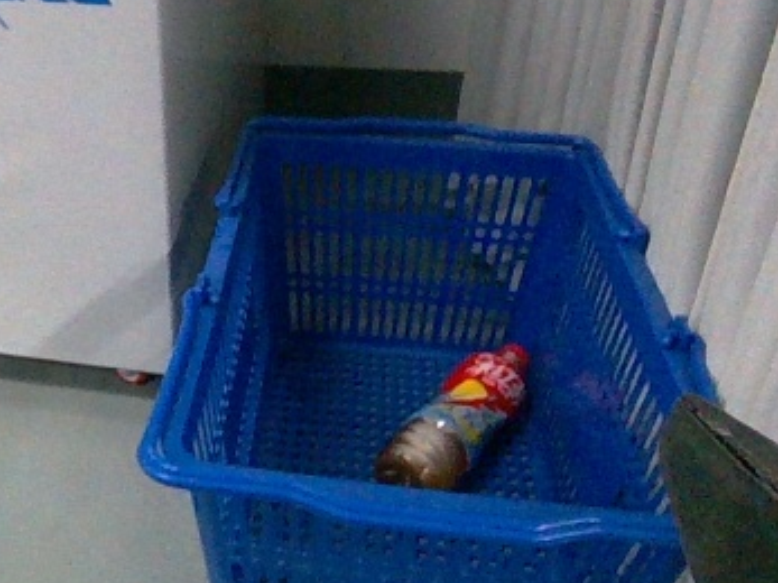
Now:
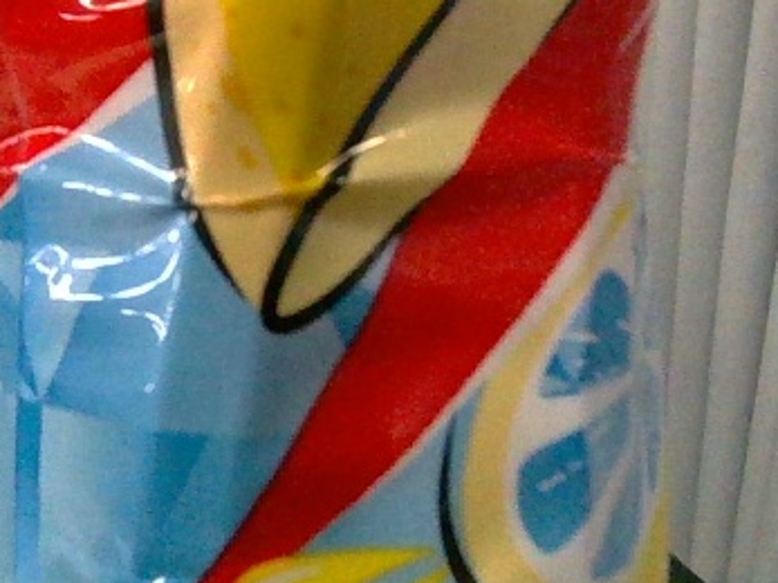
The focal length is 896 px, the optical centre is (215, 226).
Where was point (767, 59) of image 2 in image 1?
out of view
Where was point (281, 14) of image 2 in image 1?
out of view
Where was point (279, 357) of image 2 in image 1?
out of view
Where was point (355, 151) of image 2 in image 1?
out of view
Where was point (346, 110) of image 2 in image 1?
out of view
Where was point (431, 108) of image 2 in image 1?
out of view
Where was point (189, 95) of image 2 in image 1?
out of view
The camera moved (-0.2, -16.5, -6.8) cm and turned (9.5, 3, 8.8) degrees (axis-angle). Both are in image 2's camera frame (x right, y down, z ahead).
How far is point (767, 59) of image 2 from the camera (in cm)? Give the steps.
In image 1: out of view, so can't triangulate
Depth by eye ~ 43.7 cm
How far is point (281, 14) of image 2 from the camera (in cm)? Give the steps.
In image 1: out of view, so can't triangulate
Depth by eye ~ 6.1 cm
